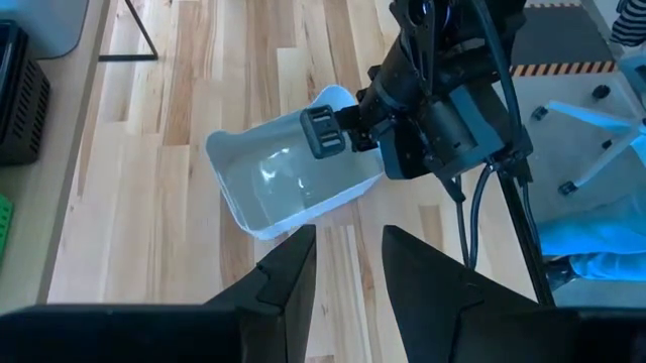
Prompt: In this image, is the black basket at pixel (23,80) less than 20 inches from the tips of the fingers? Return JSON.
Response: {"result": true}

